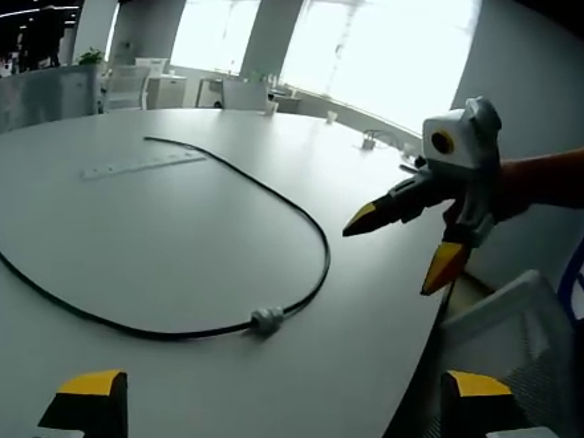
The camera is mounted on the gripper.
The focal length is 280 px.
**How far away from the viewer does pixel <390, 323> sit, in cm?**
~32.3 cm.

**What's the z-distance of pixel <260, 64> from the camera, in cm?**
~319.6 cm.

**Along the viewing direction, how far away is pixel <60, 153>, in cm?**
~49.0 cm.

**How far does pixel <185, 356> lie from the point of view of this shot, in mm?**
~210 mm.

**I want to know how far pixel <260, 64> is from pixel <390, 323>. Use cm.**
~360.7 cm.

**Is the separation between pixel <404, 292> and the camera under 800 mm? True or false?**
True.

